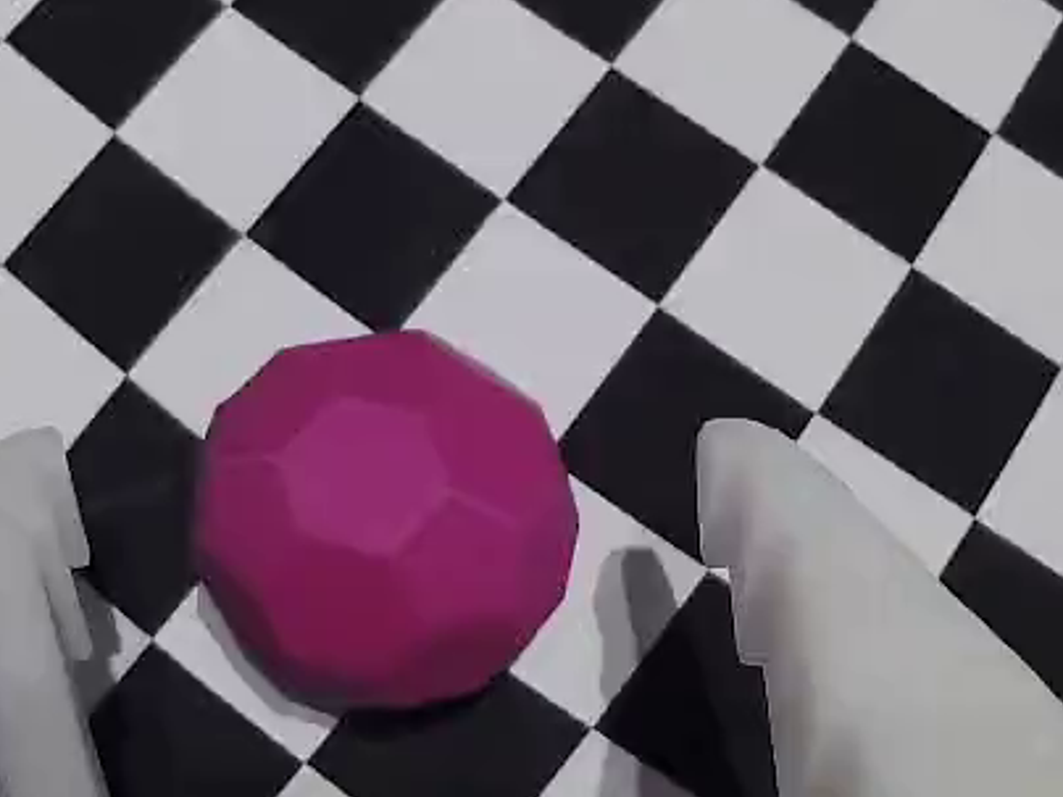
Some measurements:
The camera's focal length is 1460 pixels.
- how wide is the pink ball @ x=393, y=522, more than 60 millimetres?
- No
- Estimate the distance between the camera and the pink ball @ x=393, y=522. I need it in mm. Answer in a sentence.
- I'd say 109 millimetres.
